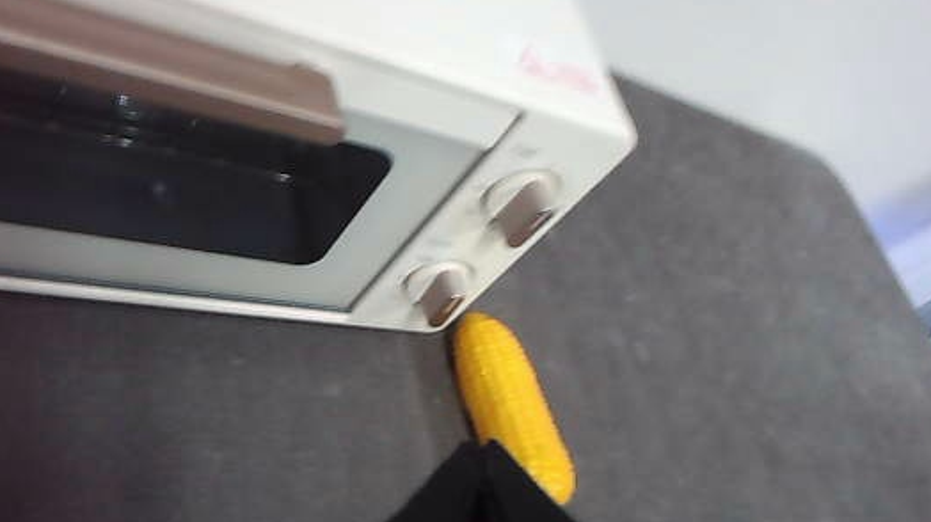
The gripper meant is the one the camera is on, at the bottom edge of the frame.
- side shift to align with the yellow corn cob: right 10 millimetres
